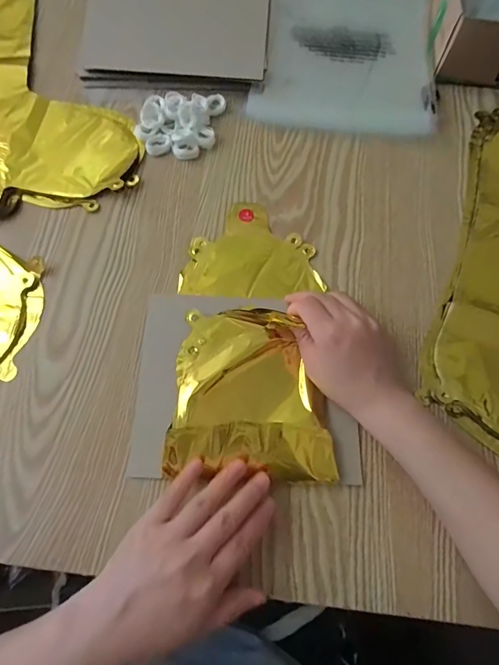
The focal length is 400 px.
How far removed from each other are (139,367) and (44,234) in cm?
17.5

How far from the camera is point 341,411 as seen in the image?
348 mm

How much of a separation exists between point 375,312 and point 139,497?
267mm

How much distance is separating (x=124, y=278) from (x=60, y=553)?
0.789ft

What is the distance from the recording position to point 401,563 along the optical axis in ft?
1.027

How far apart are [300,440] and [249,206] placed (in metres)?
0.242

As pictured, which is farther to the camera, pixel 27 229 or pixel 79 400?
pixel 27 229

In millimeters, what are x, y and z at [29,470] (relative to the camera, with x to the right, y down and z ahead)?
(-182, 114, 329)

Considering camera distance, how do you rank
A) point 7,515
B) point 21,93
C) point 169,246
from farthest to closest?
point 21,93 → point 169,246 → point 7,515

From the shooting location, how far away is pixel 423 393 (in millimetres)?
356

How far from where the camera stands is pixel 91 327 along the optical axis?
370 millimetres

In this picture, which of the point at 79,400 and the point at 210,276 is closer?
the point at 79,400

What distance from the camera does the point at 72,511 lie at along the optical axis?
1.054ft

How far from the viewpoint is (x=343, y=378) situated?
31.7 centimetres

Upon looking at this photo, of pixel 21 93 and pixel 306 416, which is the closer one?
pixel 306 416

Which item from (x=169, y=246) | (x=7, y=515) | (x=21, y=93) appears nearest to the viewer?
(x=7, y=515)

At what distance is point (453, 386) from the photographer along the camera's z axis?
353 mm

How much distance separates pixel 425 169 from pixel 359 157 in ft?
0.236

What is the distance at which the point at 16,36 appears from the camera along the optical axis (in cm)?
48.7

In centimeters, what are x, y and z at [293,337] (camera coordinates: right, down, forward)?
(3.9, 0.4, 35.5)

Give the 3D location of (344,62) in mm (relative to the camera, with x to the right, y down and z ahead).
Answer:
(114, -324, 478)

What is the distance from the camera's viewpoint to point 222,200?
1.374 feet

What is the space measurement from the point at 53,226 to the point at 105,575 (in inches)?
12.65
